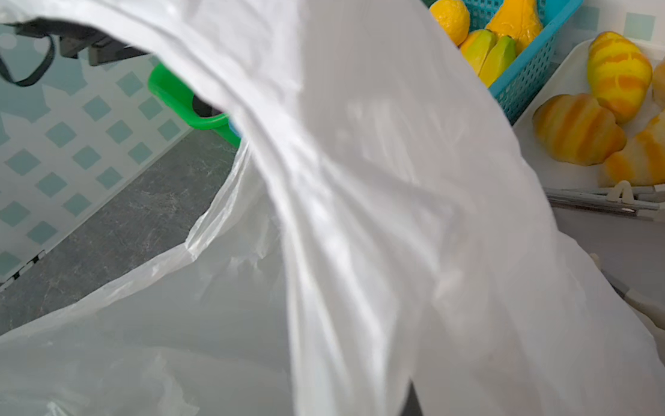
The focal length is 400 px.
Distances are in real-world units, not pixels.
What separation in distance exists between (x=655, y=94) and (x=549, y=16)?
134 mm

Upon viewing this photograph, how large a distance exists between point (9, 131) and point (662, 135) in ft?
2.667

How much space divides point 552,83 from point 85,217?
0.753m

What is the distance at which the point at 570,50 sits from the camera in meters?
0.475

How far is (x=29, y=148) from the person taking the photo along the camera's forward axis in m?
0.656

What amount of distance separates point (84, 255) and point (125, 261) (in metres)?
0.083

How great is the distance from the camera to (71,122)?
0.671 meters

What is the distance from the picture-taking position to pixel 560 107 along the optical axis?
0.373 m

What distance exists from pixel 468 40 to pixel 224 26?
17.93 inches

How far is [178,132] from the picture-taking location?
778mm

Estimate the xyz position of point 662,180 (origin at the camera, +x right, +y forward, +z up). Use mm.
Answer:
(289, 318, 21)

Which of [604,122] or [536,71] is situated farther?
[536,71]

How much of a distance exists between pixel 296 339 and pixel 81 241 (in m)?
0.649

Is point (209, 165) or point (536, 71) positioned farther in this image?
point (209, 165)

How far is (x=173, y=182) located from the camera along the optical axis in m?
0.637

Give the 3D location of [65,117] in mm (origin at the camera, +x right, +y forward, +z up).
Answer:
(-403, 664, 134)

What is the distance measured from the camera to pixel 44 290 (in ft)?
1.982

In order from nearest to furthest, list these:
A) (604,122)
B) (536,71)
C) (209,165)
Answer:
(604,122) → (536,71) → (209,165)

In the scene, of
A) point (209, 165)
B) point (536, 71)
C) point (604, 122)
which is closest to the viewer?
point (604, 122)

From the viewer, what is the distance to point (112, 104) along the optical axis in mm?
693

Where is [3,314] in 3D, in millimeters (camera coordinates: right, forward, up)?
(-424, 608, -124)

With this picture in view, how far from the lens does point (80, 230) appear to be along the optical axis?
656mm
